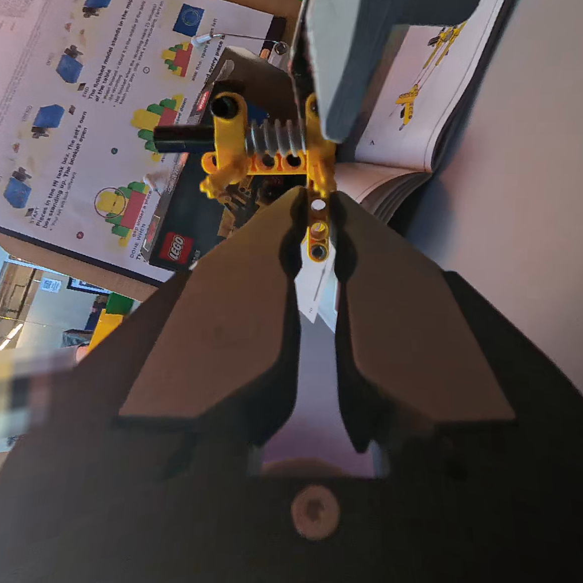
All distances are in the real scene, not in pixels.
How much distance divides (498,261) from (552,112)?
0.07 meters

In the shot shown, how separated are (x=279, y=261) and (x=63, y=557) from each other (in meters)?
0.06

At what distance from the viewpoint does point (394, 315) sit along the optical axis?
83mm

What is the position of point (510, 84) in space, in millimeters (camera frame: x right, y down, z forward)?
(111, -105, 180)

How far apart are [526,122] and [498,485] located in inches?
6.72

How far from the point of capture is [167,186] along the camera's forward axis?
30.7cm

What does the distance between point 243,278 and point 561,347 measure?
115 mm

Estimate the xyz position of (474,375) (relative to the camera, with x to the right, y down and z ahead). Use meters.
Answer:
(0.033, 0.014, 0.072)

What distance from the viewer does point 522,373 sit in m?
0.07

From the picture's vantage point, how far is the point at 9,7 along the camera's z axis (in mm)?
412

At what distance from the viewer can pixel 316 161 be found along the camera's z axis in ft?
0.38

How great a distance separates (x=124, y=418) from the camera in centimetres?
7.1

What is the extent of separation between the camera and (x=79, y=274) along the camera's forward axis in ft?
1.30

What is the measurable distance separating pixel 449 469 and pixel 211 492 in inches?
1.35

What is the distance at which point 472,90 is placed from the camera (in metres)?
0.20

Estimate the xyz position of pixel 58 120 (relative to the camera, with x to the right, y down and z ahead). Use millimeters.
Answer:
(-227, -172, 392)

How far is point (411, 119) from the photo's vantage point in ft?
0.78
